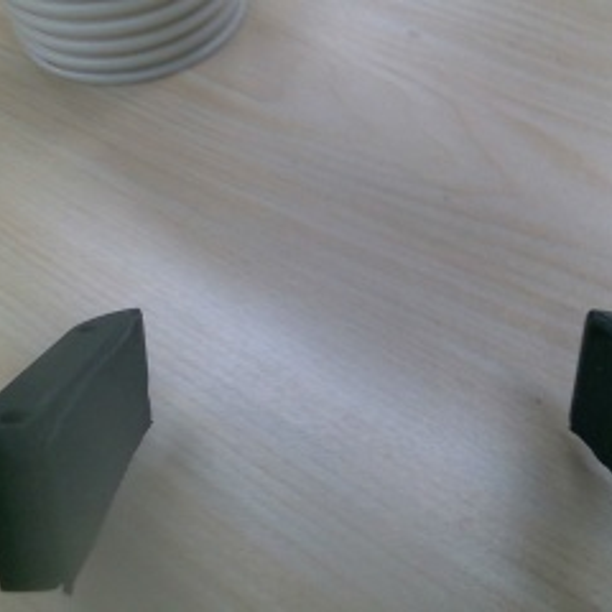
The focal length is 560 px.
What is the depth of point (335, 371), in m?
0.115
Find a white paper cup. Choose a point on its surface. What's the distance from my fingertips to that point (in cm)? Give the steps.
Where the fingertips would meet: at (354, 337), depth ≈ 11.2 cm
White paper cup: at (98, 42), depth ≈ 14.9 cm
Ahead = object depth − fingertip depth = 14.9 − 11.2 = 3.7 cm
Right of the fingertips ≈ -6.6 cm
Down from the fingertips ≈ -7.8 cm
Distance = √(ahead² + right² + down²) = √(3.7² + (-6.6)² + (-7.8)²) = 10.9 cm
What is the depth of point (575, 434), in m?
0.107
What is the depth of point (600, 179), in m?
0.138
